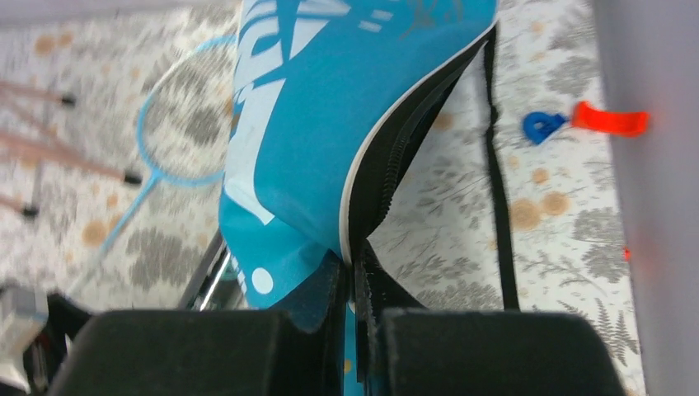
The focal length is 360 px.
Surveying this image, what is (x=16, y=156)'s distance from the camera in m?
0.58

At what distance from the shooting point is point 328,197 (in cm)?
12.7

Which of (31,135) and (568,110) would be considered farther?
(31,135)

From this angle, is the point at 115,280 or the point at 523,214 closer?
the point at 523,214

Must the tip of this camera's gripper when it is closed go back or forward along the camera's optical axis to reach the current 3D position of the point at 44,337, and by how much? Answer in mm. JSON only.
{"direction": "forward", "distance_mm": 160}

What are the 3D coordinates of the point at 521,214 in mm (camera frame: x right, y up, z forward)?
(212, -15, 447)

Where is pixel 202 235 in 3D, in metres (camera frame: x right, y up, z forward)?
(-0.214, -0.047, 0.505)

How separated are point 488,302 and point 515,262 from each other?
0.06 m

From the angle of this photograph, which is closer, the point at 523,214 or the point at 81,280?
the point at 523,214

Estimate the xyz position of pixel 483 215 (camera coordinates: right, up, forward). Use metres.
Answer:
(0.166, -0.017, 0.453)

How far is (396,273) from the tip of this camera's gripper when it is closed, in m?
0.32

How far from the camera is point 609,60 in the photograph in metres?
0.47

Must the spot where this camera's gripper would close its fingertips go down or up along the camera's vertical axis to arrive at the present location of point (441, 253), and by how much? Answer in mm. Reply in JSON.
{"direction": "down", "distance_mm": 47}

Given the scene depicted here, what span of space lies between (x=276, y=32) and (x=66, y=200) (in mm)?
565

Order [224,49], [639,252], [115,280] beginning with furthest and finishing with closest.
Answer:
[224,49], [115,280], [639,252]

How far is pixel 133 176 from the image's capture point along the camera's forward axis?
530 mm

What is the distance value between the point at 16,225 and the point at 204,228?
1.047ft

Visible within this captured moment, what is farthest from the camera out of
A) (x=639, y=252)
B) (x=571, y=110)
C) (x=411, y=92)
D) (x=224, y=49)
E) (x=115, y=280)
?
(x=224, y=49)

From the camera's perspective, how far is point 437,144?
0.48m

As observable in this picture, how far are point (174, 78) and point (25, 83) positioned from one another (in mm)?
281

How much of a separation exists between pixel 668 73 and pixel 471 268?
0.989 ft

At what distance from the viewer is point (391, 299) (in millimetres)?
84

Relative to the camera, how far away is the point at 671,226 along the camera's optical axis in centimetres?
38.5

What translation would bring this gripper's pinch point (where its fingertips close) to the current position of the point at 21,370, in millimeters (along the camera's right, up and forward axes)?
(-266, -117, 136)

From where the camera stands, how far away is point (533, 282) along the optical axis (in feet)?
1.41

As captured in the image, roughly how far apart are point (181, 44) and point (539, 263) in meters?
0.61

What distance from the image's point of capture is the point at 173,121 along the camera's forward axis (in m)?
0.54
